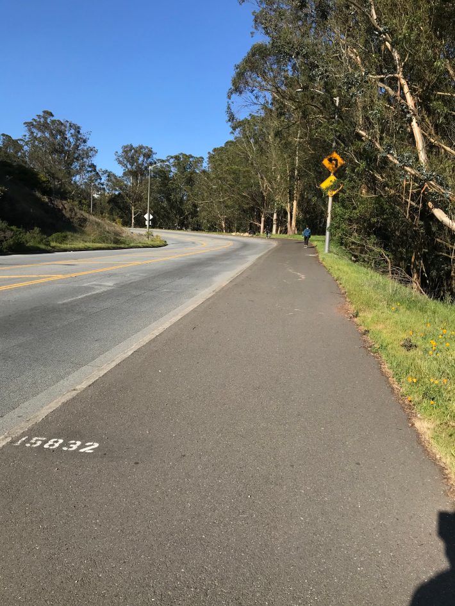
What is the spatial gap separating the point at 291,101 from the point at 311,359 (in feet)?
77.1

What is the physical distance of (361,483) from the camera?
3033 mm

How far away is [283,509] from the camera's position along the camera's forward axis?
2740mm

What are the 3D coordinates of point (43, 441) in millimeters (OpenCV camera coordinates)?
(-1470, 1107, 3473)

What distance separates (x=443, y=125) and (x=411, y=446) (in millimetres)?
16101

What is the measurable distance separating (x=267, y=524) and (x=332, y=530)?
1.26 feet

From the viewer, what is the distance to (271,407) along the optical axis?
13.8 ft

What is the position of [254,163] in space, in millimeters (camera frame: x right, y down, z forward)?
(3705, -18960, 59219)

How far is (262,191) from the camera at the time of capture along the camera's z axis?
208 feet

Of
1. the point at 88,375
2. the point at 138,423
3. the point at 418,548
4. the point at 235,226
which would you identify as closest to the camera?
the point at 418,548

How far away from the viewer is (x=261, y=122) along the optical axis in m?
47.3

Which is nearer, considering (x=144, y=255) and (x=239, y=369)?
(x=239, y=369)

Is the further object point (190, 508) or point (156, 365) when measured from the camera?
point (156, 365)

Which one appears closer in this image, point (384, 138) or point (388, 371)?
point (388, 371)

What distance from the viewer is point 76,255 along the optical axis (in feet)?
73.7

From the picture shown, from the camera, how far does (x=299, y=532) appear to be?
2.55 meters

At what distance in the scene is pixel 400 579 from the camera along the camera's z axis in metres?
2.24

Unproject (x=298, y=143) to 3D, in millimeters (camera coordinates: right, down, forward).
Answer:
(5683, -12781, 34938)

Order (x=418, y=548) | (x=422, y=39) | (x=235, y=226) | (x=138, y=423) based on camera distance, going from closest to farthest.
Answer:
(x=418, y=548) → (x=138, y=423) → (x=422, y=39) → (x=235, y=226)

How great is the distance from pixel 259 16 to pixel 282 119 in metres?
5.59

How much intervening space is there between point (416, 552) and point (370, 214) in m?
19.8

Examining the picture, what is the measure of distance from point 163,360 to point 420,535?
3587 millimetres

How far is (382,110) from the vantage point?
15.7 m
